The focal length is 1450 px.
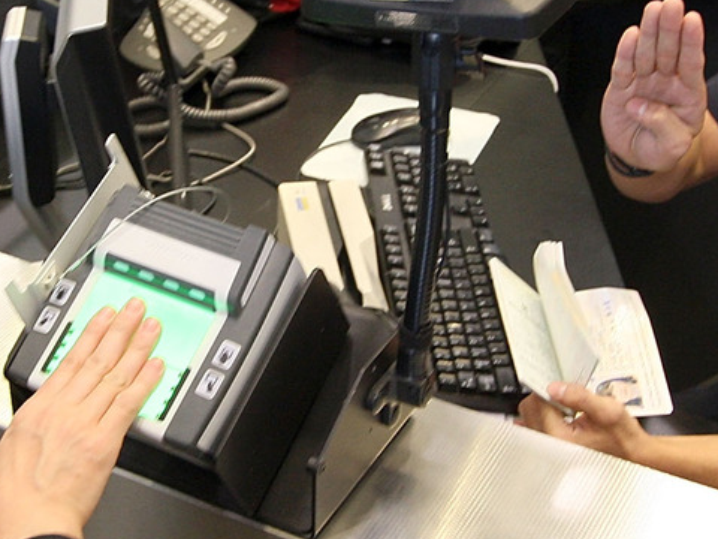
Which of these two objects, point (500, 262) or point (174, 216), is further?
point (500, 262)

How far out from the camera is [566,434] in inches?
56.9

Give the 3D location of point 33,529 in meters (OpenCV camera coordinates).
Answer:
(-0.21, 0.16, 0.90)

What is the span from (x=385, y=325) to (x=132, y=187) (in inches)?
9.3

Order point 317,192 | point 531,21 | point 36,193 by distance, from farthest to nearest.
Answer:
point 317,192, point 36,193, point 531,21

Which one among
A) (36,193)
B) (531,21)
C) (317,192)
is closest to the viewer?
(531,21)

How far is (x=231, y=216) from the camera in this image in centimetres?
185

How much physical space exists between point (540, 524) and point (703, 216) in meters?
1.78

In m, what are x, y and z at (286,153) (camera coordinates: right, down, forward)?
(-0.10, -0.16, 2.03)

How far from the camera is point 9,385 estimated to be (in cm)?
109

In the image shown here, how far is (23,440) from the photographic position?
949 mm

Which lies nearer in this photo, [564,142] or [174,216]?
[174,216]

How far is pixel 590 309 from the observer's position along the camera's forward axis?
1694mm

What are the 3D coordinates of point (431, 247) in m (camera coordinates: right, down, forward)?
(0.05, -0.02, 1.12)

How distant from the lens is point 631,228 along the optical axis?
2786 mm

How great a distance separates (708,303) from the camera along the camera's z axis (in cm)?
280

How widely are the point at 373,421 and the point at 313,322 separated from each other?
98 millimetres

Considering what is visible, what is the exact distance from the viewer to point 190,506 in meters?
1.08

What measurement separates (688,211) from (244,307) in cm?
188

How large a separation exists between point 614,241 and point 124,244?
1876 millimetres

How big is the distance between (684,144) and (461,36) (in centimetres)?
97

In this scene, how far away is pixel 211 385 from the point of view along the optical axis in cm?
96
